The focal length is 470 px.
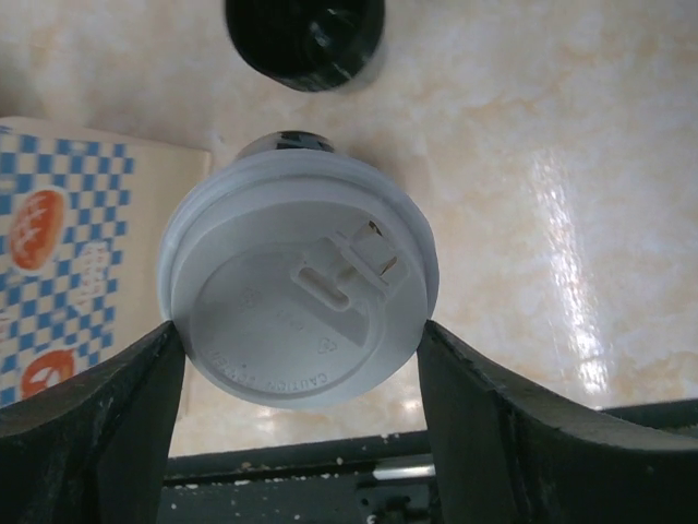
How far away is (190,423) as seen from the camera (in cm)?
48.9

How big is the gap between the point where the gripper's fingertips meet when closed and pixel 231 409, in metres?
0.366

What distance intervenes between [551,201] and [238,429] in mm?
362

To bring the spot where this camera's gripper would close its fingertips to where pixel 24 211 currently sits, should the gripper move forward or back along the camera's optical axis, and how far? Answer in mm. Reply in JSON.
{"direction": "forward", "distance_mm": 107}

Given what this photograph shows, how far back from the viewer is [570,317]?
0.386m

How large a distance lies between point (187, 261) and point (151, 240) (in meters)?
0.282

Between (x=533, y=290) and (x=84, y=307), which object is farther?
(x=533, y=290)

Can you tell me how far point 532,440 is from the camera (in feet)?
0.240

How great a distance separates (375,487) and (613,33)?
418mm

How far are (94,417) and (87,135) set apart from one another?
0.267m

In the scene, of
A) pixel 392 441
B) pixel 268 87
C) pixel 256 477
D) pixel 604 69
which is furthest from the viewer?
pixel 256 477

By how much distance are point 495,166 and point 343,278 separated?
0.929ft

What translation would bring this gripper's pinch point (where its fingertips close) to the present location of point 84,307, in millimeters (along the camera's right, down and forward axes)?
(-175, 11, 176)

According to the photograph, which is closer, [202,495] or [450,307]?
[450,307]

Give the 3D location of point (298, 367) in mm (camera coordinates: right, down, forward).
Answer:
(-16, 32, 144)

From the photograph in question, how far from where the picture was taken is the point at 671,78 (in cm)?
34.4

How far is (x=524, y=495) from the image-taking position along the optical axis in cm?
7.6

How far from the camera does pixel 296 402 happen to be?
14.9cm

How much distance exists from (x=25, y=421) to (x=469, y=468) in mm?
84

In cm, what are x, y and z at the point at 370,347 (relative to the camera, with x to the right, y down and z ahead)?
(0.6, 2.6, 14.4)

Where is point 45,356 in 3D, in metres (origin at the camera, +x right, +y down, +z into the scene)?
(-0.204, 0.063, 0.300)

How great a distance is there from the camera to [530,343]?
1.300 feet

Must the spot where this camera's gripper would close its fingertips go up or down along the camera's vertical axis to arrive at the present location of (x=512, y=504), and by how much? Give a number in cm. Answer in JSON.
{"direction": "down", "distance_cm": 1.9}

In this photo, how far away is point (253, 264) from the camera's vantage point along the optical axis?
0.420ft

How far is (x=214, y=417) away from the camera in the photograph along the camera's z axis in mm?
480

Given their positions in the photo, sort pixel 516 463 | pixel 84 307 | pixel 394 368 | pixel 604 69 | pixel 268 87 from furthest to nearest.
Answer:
pixel 268 87, pixel 604 69, pixel 84 307, pixel 394 368, pixel 516 463
